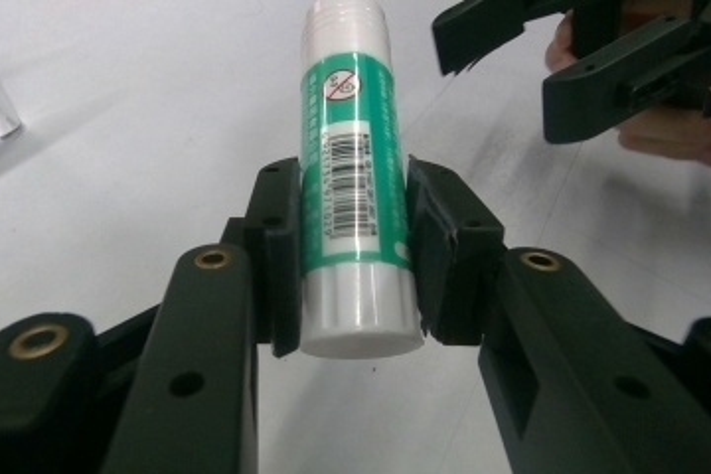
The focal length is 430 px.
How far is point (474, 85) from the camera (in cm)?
29.5
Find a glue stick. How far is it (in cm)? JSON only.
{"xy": [360, 324], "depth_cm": 7.9}
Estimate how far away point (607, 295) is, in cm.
20.7
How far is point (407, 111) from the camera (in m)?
0.267
